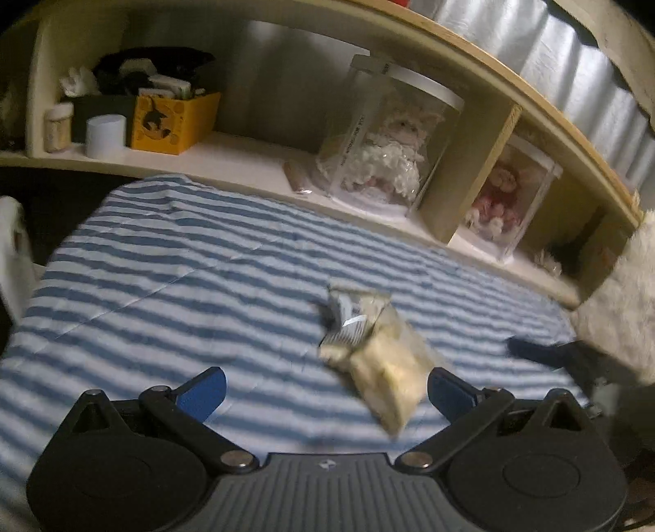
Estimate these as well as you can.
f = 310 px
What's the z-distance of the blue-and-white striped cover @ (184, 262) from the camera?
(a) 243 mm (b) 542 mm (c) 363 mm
(a)

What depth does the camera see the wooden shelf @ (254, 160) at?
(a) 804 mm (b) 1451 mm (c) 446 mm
(c)

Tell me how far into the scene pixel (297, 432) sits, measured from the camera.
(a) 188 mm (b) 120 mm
(a)

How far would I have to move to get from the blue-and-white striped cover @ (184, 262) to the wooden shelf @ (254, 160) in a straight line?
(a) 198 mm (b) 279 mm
(b)

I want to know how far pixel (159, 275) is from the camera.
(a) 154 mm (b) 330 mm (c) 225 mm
(c)

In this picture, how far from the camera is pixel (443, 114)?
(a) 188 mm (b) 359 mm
(b)

